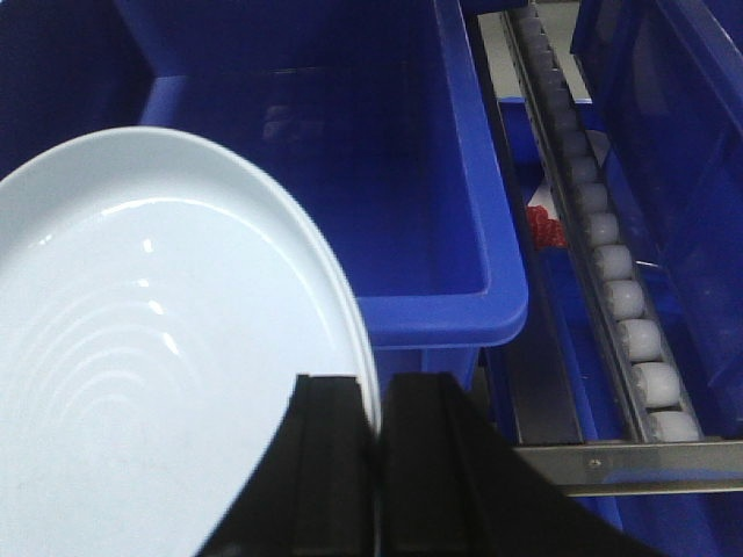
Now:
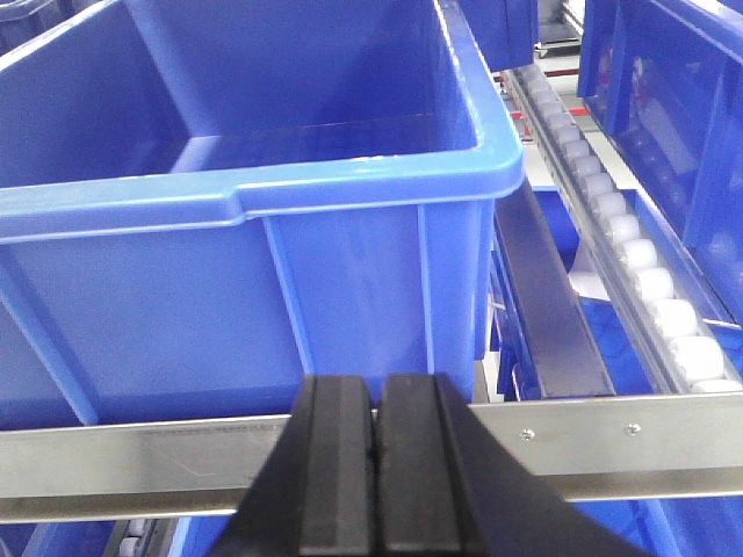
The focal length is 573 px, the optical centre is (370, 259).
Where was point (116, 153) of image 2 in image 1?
[79, 118]
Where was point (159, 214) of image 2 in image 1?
hidden
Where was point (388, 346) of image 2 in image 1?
hidden
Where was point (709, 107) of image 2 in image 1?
[706, 147]
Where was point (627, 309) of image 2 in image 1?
[599, 318]
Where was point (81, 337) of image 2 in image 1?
hidden
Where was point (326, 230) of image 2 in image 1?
hidden
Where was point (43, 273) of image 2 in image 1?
hidden
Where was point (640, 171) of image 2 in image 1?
[626, 159]
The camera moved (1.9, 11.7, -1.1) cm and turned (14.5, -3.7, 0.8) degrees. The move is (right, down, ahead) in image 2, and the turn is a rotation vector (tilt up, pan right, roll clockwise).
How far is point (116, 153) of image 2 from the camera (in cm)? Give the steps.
Same point in image 1: (79, 118)
Lens distortion: small
Without the rotation = (79, 118) rotated by (-14.5, 3.7, -0.8) degrees = (131, 271)
Disparity in y = 271 - 153 = 118 px
Pixels from centre = 271 - 259 = 12 px
Depth = (focal length · move down - pixels from centre · move ahead) / disparity = (573 · 11.7 - 12 · (-1.1)) / 118 = (6704.1 - (-13.2)) / 118 = 6717.3 / 118 = 56.9 cm
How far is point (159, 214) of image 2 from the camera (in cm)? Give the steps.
Same point in image 1: hidden, so can't triangulate
Depth ≈ 23.2 cm
